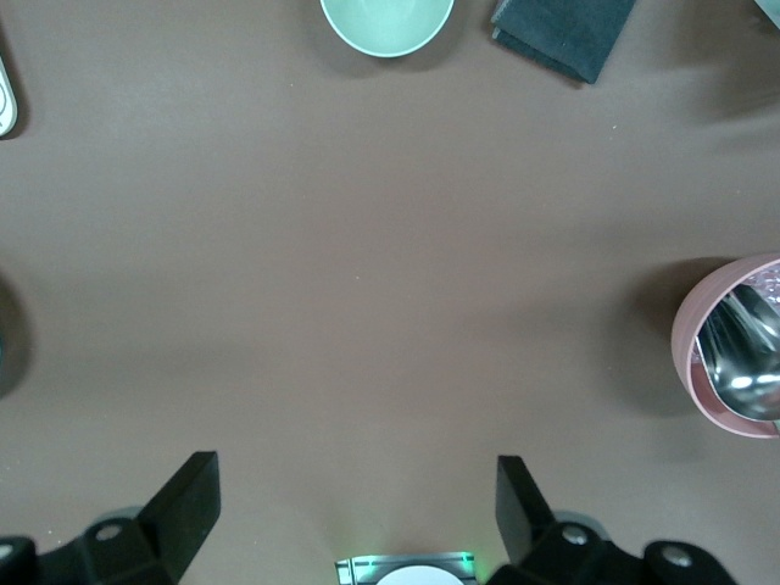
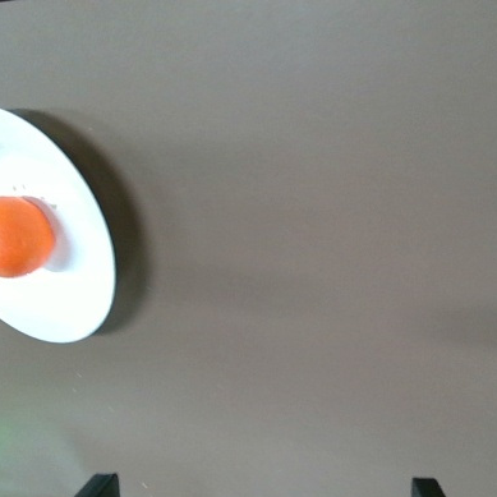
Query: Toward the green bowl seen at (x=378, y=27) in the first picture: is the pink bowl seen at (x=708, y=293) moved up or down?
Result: up
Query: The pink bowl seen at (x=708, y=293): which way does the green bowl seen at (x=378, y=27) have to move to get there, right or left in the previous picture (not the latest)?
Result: right
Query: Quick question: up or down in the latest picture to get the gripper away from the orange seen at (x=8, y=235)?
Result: down
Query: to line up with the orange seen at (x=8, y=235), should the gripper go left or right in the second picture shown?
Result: left
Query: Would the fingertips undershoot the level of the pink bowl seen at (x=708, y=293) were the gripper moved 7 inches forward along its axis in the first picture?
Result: Yes
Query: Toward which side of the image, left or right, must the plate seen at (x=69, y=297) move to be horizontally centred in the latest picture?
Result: right
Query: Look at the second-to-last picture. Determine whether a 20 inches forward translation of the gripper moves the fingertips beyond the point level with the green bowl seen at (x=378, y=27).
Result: Yes
